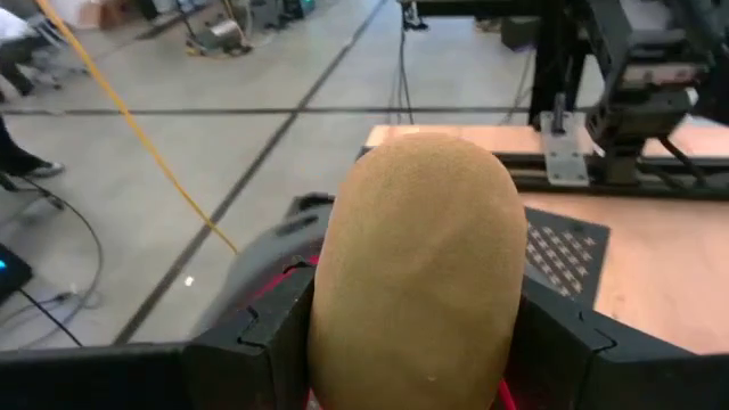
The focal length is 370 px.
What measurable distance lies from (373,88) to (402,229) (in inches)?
116.83

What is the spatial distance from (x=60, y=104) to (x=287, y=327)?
5056 mm

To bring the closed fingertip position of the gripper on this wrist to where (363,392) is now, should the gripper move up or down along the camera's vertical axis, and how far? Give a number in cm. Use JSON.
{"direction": "down", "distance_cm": 1.9}

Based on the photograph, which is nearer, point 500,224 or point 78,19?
point 500,224

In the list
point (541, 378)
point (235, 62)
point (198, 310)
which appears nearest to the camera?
point (541, 378)

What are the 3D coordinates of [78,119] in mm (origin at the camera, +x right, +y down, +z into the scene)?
(-2753, -853, 3471)

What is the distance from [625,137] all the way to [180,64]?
462.5cm

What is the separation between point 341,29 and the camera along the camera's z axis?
4069mm

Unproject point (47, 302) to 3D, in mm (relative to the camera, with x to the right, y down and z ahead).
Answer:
(-1563, 458, 1782)

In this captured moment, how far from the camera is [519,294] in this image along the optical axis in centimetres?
8.0

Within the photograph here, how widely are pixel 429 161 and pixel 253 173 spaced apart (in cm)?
235.6

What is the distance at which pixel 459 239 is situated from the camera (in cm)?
7.5

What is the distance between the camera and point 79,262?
77.14 inches

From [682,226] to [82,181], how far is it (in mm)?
3250

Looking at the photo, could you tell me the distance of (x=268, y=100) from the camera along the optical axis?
304.1cm

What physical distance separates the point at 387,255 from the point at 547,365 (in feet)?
0.12

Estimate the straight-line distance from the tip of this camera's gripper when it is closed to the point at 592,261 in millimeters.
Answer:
237

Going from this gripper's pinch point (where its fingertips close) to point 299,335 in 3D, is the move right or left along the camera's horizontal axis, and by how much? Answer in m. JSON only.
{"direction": "left", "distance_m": 0.024}

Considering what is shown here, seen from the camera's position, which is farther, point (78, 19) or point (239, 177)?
point (78, 19)

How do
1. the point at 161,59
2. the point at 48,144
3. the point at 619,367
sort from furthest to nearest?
the point at 161,59 → the point at 48,144 → the point at 619,367

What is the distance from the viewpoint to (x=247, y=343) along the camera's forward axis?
61 mm

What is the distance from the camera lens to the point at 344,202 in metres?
0.08

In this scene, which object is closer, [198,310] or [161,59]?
[198,310]

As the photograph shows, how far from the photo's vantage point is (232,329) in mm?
66

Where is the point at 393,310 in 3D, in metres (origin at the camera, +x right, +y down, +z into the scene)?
(0.005, 0.021, 0.075)

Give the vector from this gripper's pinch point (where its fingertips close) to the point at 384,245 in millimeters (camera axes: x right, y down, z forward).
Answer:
(-7, -12, -34)

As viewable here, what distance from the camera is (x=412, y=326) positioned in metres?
0.07
